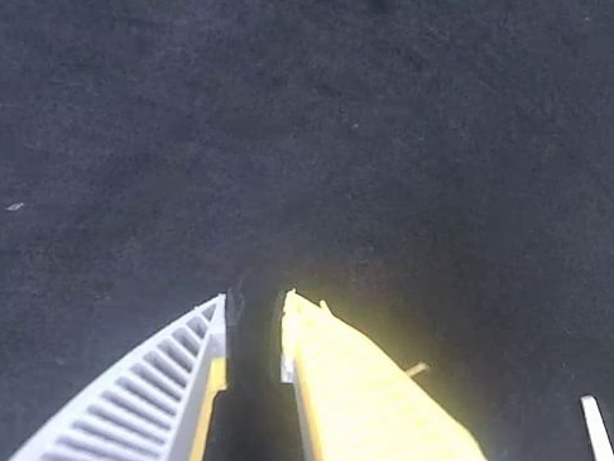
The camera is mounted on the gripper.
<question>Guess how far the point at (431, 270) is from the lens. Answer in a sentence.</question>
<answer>From where the picture was taken, the point at (431, 270) is about 17.3 cm away.</answer>
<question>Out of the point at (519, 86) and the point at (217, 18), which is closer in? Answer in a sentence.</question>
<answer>The nearer to the camera, of the point at (519, 86) and the point at (217, 18), is the point at (217, 18).</answer>
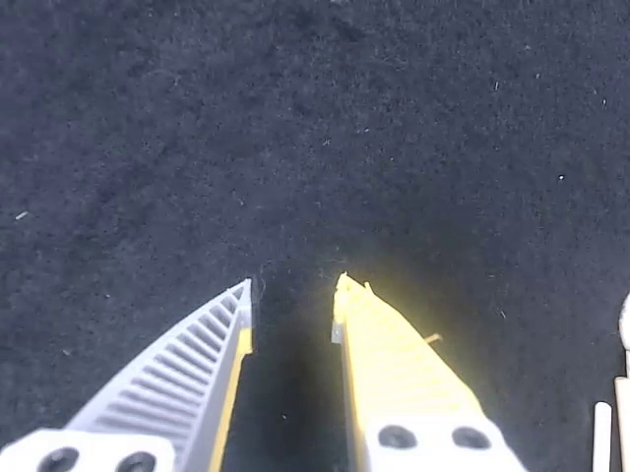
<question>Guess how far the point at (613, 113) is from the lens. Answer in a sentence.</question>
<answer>From where the picture was taken, the point at (613, 113) is about 18.7 cm away.</answer>
